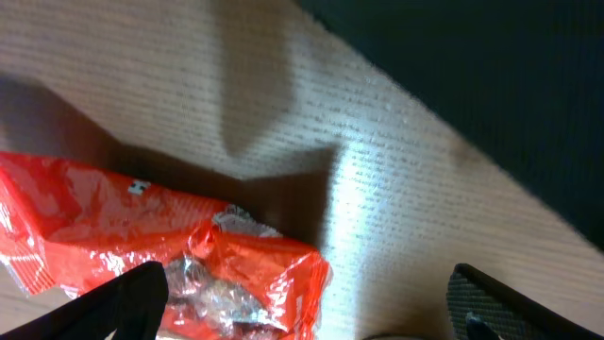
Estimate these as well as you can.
You point straight at the red snack bag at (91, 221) after moving 0.08 m to the left and 0.01 m up.
